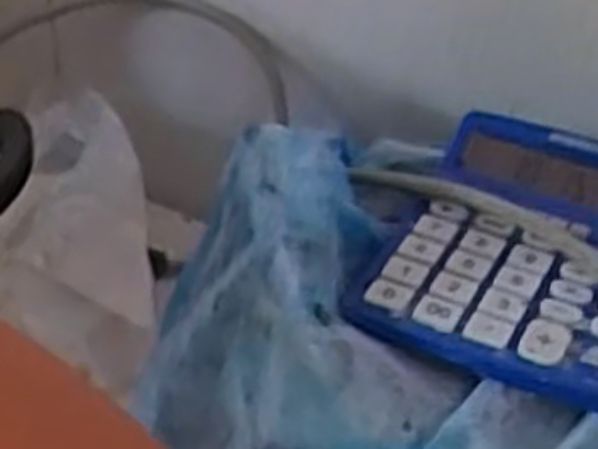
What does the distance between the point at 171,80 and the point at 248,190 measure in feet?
0.74

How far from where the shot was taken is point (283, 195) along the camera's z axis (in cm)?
50.6

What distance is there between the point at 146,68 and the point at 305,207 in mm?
267

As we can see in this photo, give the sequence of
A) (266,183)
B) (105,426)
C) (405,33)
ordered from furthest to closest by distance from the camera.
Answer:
(405,33) → (266,183) → (105,426)

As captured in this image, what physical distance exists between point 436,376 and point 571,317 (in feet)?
0.20

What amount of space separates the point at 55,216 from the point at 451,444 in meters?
0.30

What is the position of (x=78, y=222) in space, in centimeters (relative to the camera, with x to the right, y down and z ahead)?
(-12.1, -0.1, 67.3)

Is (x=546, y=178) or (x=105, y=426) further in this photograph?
(x=546, y=178)

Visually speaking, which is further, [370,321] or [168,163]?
[168,163]

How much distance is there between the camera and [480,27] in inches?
28.29

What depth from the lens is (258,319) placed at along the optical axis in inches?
19.16

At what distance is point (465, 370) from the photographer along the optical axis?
0.47m

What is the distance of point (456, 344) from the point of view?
0.48 meters

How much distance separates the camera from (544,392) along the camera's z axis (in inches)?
18.36

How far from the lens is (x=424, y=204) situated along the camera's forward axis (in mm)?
543

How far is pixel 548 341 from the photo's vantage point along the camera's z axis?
1.566ft

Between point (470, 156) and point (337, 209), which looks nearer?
point (337, 209)

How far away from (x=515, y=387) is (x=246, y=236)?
12.4 centimetres

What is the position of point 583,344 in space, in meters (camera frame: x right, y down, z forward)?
(0.112, 0.047, 0.478)

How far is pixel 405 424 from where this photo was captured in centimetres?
46.3

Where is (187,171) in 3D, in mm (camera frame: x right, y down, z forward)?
(-71, -33, 781)

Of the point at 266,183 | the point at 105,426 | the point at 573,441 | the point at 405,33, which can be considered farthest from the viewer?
the point at 405,33

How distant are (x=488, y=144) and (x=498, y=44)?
0.19m
